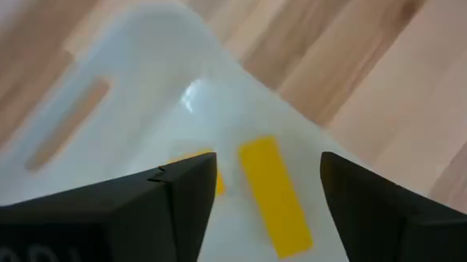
Prompt: How far does the hand have to reach forward to get level with the yellow bar? No need to be exact. Say it as you would aloud.
Response: Two inches

Prompt: Is the yellow bar leftward or rightward of the gripper?
Response: Right

